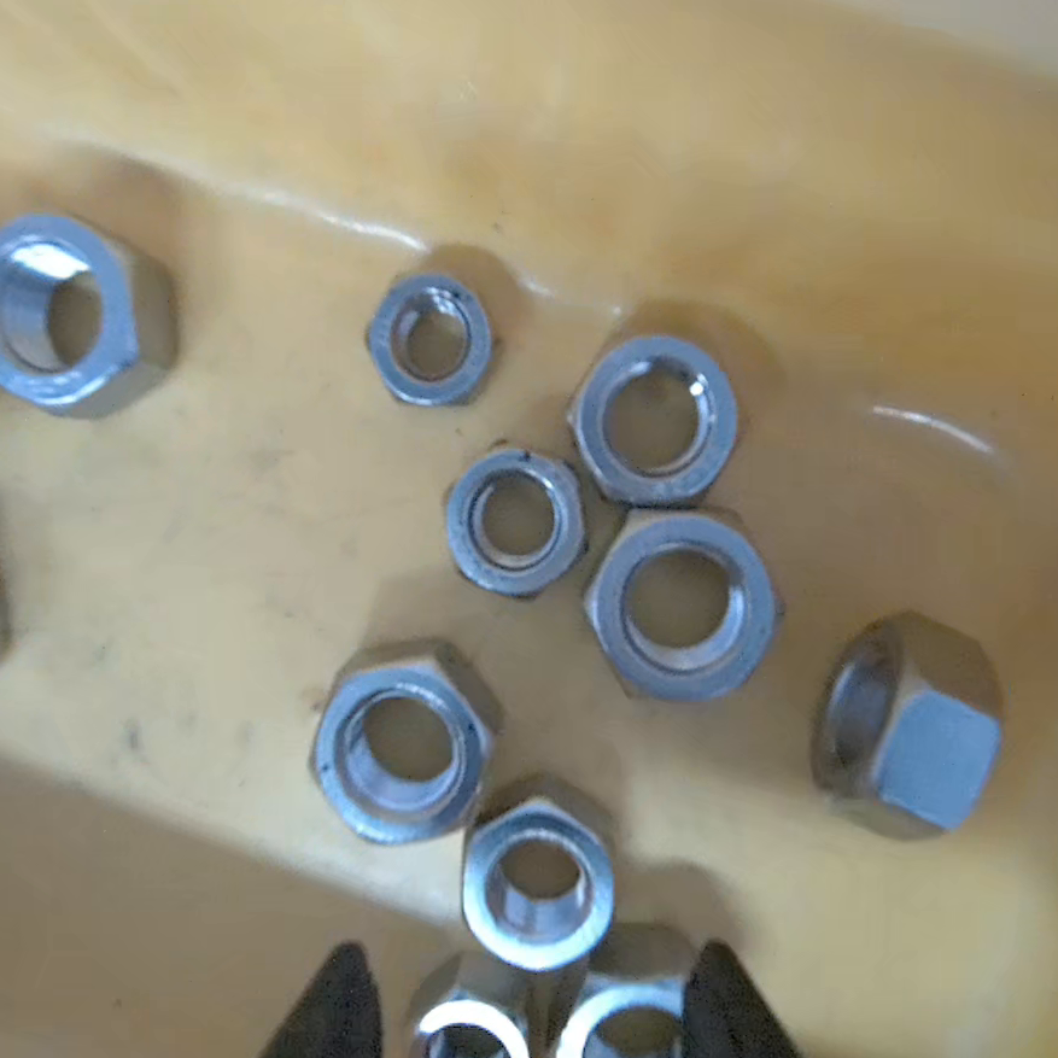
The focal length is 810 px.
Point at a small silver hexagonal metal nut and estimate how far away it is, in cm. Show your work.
Position in the image: (463, 1029)
Opposite edges: (407, 1035), (535, 1035)
Size in pixels = 535 - 407 = 128 px
Actual size ~ 1.8 cm
Depth = focal length * actual size / size in pixels = 810 * 1.8 / 128 = 11.4 cm
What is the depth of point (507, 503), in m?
0.112
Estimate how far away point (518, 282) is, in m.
0.111
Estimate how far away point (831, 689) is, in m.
0.110
